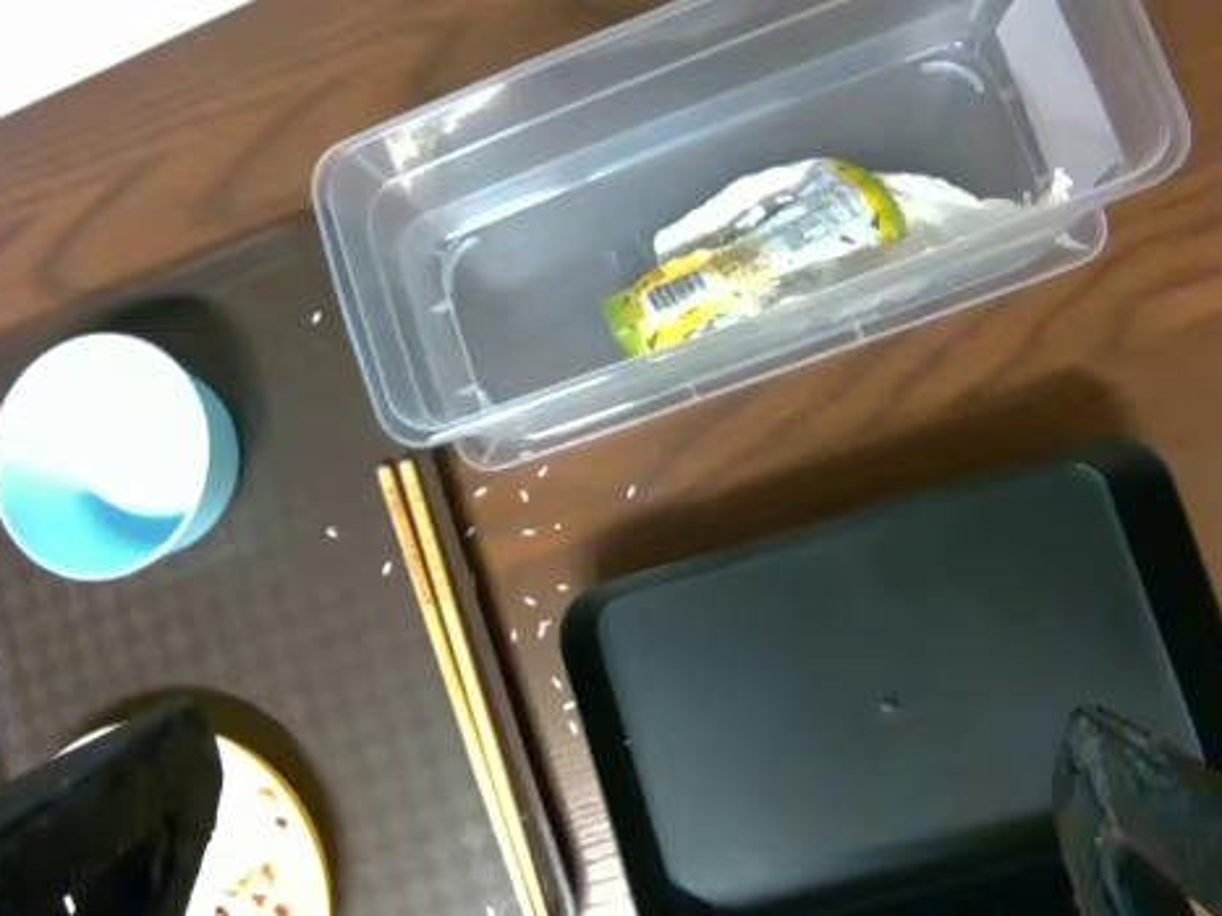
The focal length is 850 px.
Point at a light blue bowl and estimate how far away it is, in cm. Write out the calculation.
Pixel: (113, 446)
Edges: (56, 349), (160, 557)
Size in pixels = √((160 - 56)² + (557 - 349)²) = 233 px
Real size ≈ 11.5 cm
Depth = focal length × real size / size in pixels = 850 × 11.5 / 233 = 42.0 cm
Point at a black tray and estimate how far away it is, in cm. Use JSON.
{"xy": [833, 676], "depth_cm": 39.6}
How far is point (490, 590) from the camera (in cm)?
42.5
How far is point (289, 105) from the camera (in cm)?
46.2
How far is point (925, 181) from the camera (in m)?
0.385
